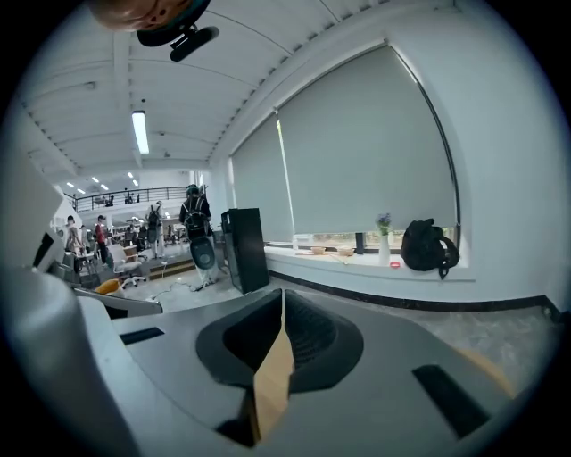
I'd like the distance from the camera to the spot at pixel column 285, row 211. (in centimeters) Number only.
188.7
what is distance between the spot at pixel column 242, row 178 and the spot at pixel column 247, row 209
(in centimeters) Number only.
137.9
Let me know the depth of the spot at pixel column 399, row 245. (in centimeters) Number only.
102.2
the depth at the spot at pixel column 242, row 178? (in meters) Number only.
2.622
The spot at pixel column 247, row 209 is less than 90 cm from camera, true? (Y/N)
N
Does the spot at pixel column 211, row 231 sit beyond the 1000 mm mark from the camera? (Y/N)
Y
